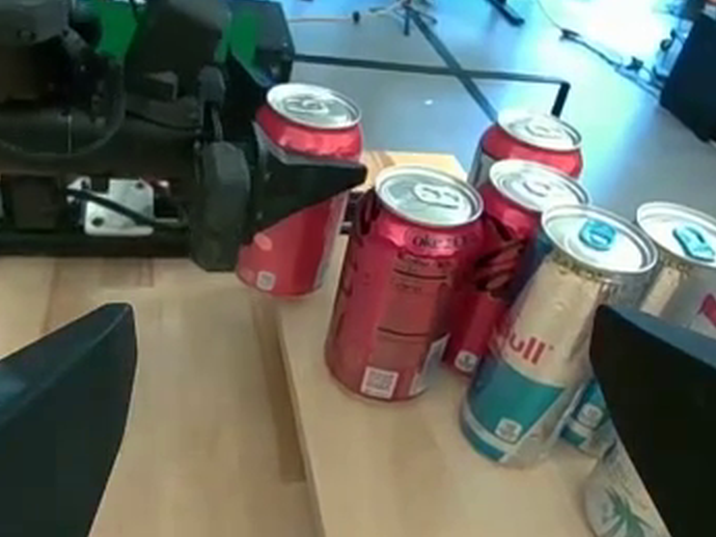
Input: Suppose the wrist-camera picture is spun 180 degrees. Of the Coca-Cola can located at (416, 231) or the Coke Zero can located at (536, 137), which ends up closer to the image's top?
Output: The Coca-Cola can
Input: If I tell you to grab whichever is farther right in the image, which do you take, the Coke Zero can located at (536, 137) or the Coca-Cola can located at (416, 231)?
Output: The Coke Zero can
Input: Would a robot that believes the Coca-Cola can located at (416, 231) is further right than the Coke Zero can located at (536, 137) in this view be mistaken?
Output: Yes
